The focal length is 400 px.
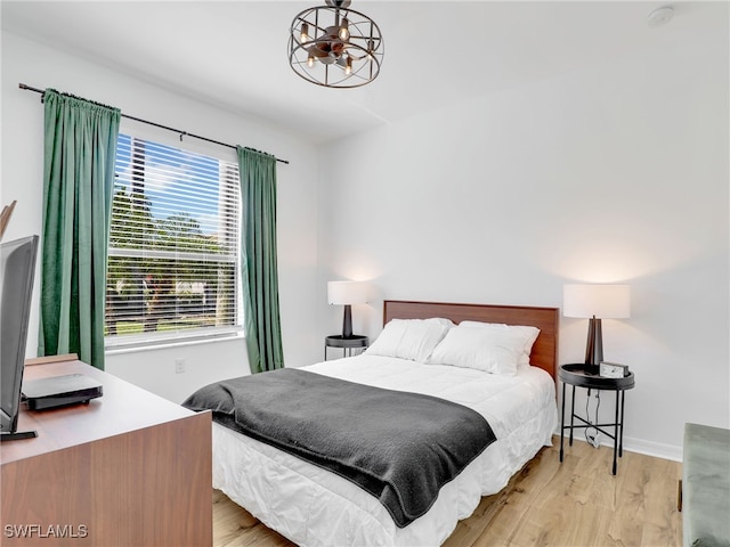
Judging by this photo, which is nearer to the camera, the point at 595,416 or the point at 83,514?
the point at 83,514

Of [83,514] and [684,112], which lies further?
[684,112]

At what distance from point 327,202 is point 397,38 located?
7.34 feet

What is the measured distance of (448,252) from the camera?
367 cm

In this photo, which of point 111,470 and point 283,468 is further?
point 283,468

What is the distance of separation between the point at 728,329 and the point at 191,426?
3056 mm

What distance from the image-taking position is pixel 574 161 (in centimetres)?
304

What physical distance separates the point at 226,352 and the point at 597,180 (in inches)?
133

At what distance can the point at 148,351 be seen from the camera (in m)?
3.20

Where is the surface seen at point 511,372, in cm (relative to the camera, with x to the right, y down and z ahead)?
(99, 67, 275)

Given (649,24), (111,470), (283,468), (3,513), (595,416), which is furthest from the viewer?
(595,416)

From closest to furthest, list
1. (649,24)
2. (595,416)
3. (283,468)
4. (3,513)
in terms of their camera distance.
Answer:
(3,513), (283,468), (649,24), (595,416)

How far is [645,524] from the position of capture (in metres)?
1.95

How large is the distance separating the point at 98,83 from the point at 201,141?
83 centimetres

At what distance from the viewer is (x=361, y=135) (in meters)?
4.33

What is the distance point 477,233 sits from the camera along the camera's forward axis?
3502 mm

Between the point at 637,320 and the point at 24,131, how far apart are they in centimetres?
428

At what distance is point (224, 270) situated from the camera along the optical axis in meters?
3.82

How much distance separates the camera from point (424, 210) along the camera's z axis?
3824 millimetres

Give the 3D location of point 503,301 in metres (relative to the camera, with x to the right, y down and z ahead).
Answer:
(1.15, 0.23, 3.35)

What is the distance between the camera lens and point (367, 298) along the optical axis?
4129 mm

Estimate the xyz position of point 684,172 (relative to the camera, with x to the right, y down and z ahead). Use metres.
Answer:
(2.09, -0.66, 2.64)

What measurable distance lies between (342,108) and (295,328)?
2287 mm
